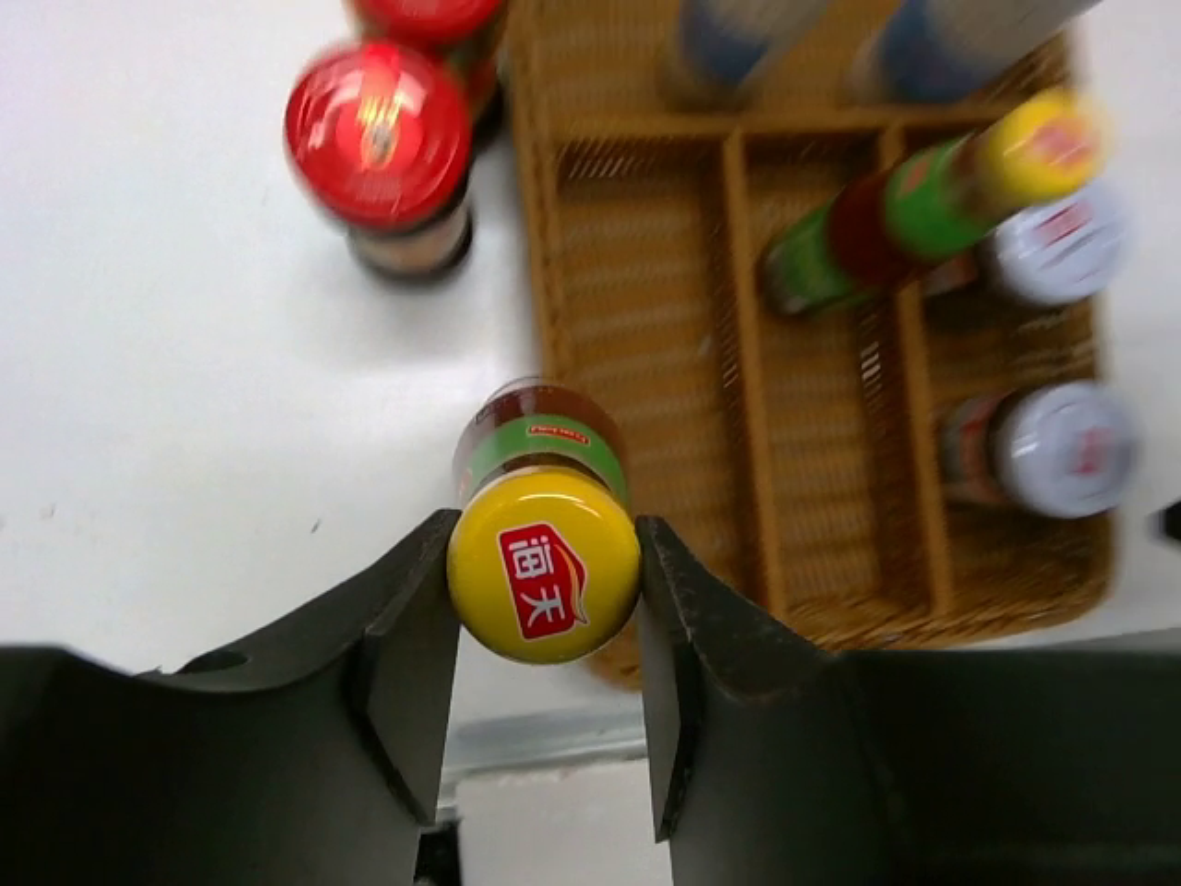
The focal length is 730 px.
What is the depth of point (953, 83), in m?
0.348
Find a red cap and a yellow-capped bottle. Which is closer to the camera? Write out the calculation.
Red cap: at (379, 128), depth ≈ 26.0 cm
Yellow-capped bottle: at (543, 554), depth ≈ 12.1 cm
Comparison: 12.1 < 26.0
Closer to the camera: yellow-capped bottle
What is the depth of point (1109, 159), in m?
0.442
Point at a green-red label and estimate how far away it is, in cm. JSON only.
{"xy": [536, 434], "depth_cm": 15.0}
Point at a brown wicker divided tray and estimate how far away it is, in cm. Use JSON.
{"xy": [781, 434], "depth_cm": 41.5}
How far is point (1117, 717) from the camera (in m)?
0.031
